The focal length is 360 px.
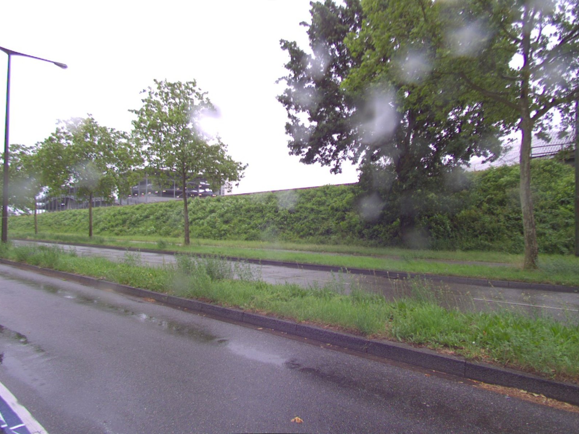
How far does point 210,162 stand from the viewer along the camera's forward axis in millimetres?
21767

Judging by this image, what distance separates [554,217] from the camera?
21.6 meters

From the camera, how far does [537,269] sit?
1041 centimetres

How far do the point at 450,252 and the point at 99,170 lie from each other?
2869 centimetres

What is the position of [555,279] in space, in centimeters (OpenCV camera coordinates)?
(712, 162, 1000)

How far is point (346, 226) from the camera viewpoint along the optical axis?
1154 inches

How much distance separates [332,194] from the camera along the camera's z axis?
36.2 m

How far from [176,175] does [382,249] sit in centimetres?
1534

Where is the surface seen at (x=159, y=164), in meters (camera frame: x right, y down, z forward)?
(-8.85, -3.44, 24.07)

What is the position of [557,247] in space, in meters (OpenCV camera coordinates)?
(13.90, 1.55, 19.41)

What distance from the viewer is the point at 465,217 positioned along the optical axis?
24508mm

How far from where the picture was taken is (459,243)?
74.5ft

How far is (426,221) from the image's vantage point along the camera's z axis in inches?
1058

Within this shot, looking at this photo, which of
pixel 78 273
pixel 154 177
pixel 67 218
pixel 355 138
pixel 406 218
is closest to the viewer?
pixel 78 273

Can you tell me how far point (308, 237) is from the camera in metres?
31.1

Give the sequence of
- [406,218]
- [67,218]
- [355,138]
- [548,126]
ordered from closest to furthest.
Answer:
[548,126]
[355,138]
[406,218]
[67,218]

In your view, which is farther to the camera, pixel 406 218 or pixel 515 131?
pixel 406 218

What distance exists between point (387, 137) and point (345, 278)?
11784mm

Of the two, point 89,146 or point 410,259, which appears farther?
point 89,146

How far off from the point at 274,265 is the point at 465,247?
1315cm

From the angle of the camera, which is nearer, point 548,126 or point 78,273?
point 78,273

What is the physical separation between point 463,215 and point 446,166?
3.36 metres

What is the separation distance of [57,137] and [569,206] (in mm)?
36092
